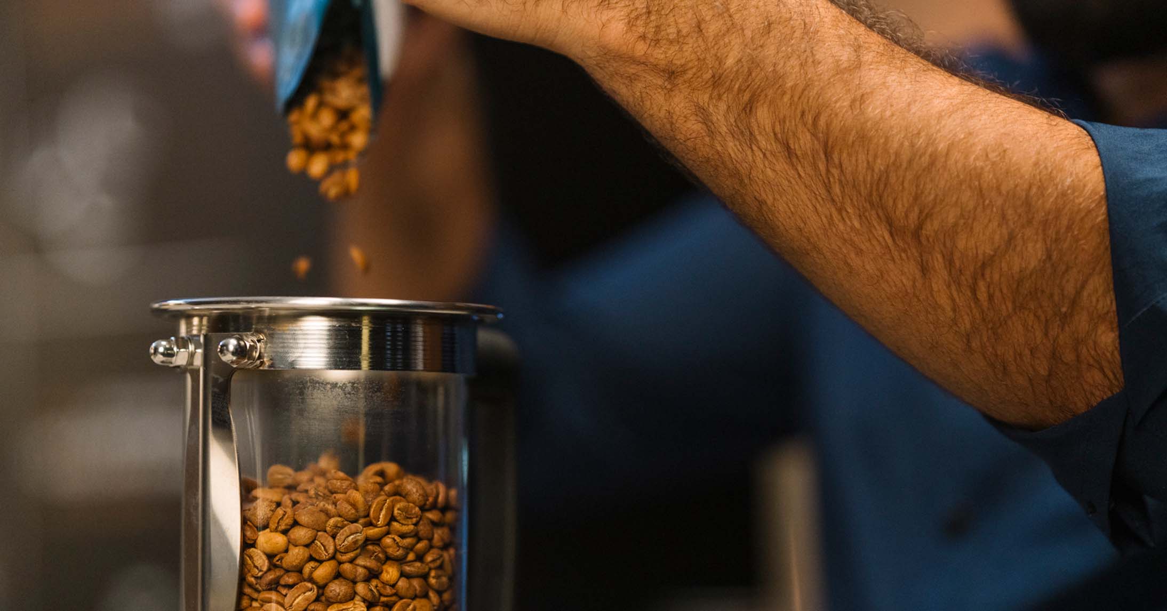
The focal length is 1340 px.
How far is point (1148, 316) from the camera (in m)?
0.376
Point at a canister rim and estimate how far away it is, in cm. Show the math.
Position in the image: (322, 308)
Edge pixels: (151, 304), (501, 312)
Size in the image = √((501 - 151)² + (312 - 304)²) = 350 px
True size ≈ 11.0 cm
Depth = focal length × true size / size in the image = 1340 × 11.0 / 350 = 42.1 cm
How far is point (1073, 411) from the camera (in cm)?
41.4
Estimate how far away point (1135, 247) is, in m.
0.378
